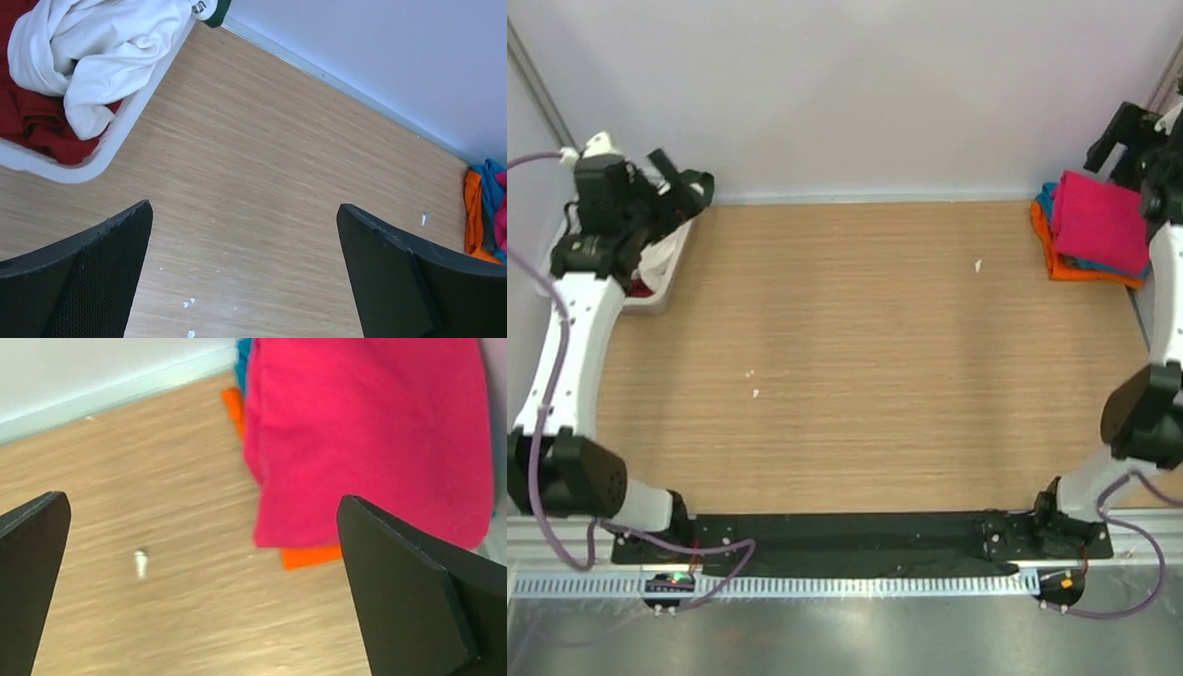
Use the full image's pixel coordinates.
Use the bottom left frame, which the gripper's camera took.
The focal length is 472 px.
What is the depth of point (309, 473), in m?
0.390
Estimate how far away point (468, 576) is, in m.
0.082
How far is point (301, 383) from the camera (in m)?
0.411
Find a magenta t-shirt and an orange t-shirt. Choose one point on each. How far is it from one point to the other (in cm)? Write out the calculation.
Magenta t-shirt: at (369, 431), depth ≈ 39.0 cm
Orange t-shirt: at (309, 558), depth ≈ 44.3 cm
Offset in the image plane ≈ 12.4 cm
Depth offset = 44.3 − 39.0 = 5.3 cm
Distance = √(offset in the image plane² + depth offset²) = √(12.4² + 5.3²) = 13.5 cm
